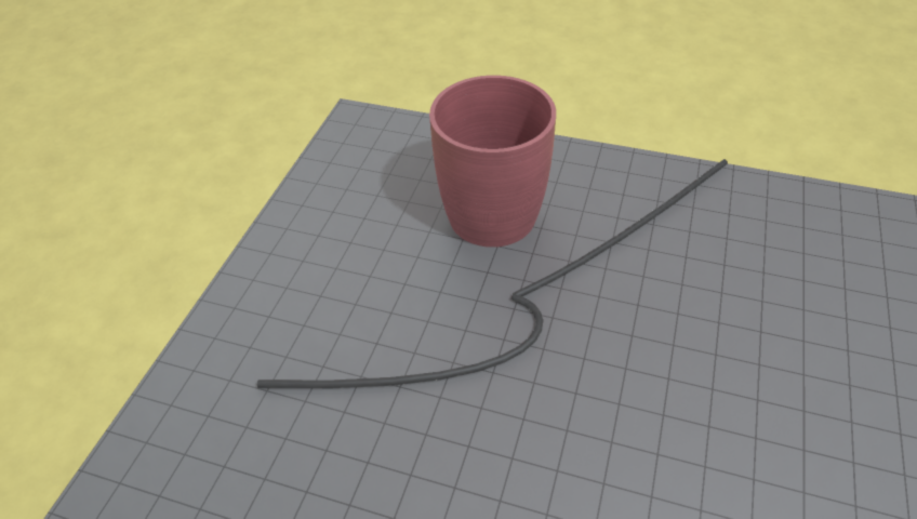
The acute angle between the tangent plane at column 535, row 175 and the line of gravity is 2 deg.
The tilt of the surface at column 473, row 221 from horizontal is 82 deg.
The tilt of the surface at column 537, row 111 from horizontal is 89 deg.
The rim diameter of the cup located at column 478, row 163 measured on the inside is 84 millimetres.
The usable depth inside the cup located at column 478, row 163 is 101 millimetres.
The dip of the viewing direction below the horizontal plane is 48 deg.
